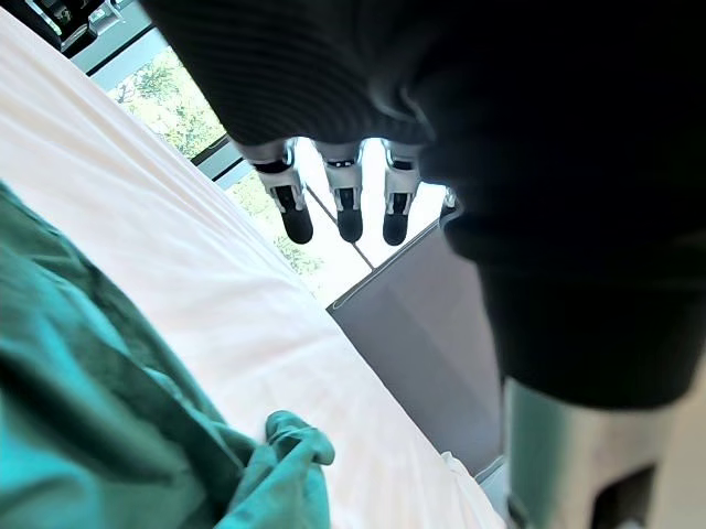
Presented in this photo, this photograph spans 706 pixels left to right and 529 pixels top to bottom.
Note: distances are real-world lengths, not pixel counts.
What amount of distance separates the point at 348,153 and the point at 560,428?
0.384 feet

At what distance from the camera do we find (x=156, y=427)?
15.5 centimetres

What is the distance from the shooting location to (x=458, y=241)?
6.9cm

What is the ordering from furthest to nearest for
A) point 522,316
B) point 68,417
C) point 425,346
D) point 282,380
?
1. point 425,346
2. point 282,380
3. point 68,417
4. point 522,316

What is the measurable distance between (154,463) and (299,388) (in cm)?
27.7

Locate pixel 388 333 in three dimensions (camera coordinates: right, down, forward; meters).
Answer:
(0.099, 0.218, 1.240)

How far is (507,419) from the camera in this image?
0.278ft

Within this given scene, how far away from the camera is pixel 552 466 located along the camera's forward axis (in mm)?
77

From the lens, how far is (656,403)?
2.64 inches

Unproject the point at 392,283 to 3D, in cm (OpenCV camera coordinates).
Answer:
(11.2, 3.4, 124.3)

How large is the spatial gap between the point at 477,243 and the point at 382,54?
3.8cm

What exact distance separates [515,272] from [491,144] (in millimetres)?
24

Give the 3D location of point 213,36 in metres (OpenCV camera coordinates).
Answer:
(-0.032, -0.051, 0.071)

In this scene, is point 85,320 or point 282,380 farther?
point 282,380

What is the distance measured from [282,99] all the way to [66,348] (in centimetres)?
14.3

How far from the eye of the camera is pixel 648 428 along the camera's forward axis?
0.070 metres

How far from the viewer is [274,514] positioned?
141 mm

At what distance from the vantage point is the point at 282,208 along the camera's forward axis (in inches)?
6.85

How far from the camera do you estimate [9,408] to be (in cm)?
11.2

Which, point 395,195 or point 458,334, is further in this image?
point 458,334

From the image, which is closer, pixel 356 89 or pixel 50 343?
pixel 356 89

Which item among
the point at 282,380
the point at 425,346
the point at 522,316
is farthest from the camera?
the point at 425,346

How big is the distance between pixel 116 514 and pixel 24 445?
0.039 metres
